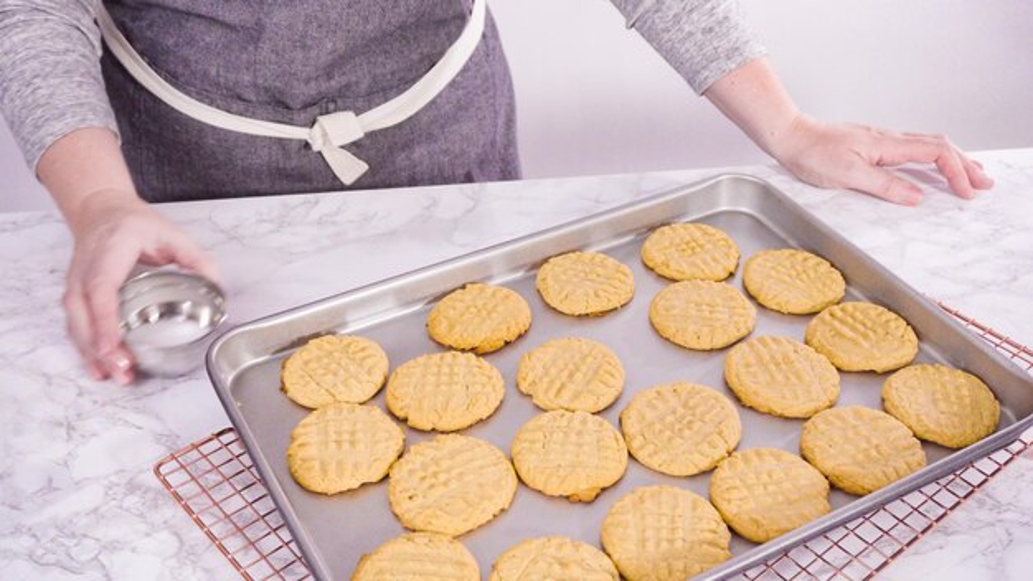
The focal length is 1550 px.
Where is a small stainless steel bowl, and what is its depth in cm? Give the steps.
Pixel: (170, 319)
Endpoints: (155, 373), (183, 271)
Size in the image = sqrt((183 - 155)^2 + (373 - 271)^2) = 106 px
Actual size ≈ 7.2 cm
Depth = focal length * actual size / size in the image = 1550 * 7.2 / 106 = 105.3 cm
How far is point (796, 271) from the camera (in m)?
1.127
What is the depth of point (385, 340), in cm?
110.0
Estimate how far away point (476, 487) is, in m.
0.968
